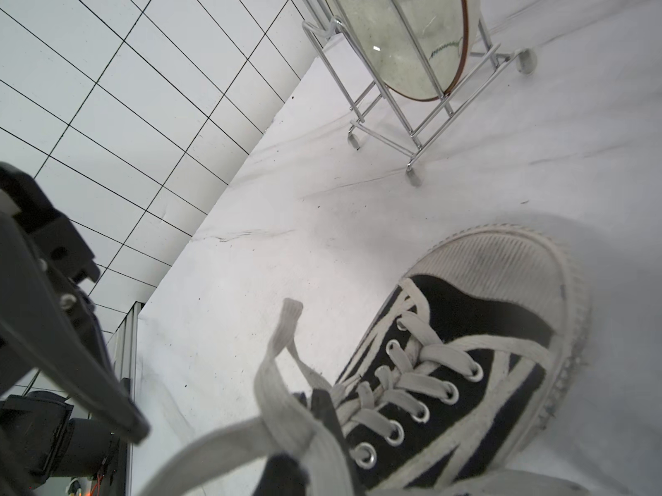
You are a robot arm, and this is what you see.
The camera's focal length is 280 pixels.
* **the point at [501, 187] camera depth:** 21 centimetres.
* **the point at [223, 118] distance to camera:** 57 centimetres.
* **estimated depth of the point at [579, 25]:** 24 centimetres.
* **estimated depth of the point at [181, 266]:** 55 centimetres.
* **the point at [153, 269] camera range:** 60 centimetres.
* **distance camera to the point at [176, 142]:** 54 centimetres.
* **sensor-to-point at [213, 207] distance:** 58 centimetres.
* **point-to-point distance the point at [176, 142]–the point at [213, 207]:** 14 centimetres.
